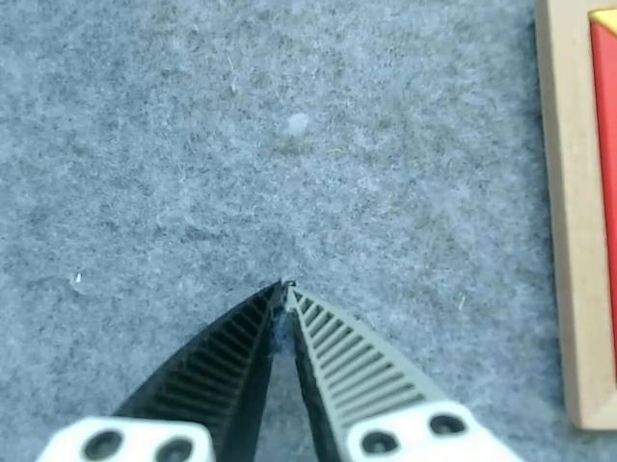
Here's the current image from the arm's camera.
the small pale fleck at [297, 122] depth: 13.6 cm
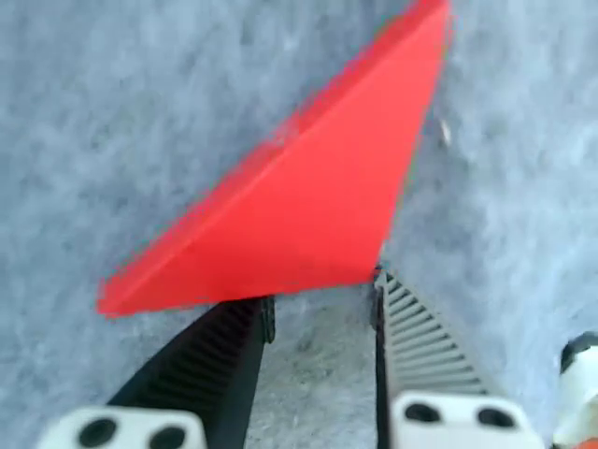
the red triangle at [299, 214] depth: 10.8 cm
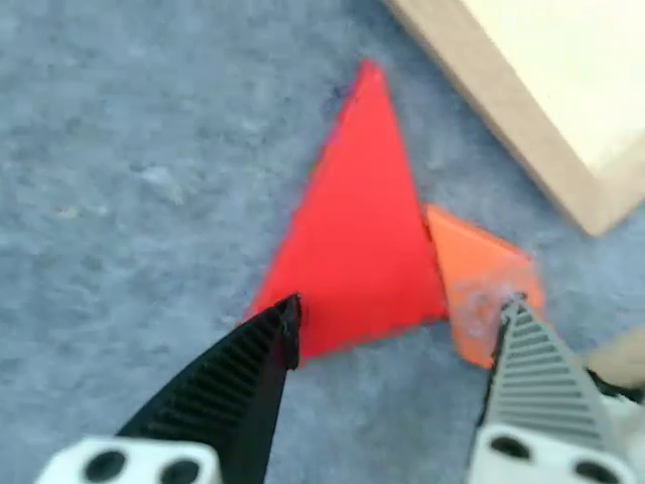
the red triangle at [358, 232] depth: 11.5 cm
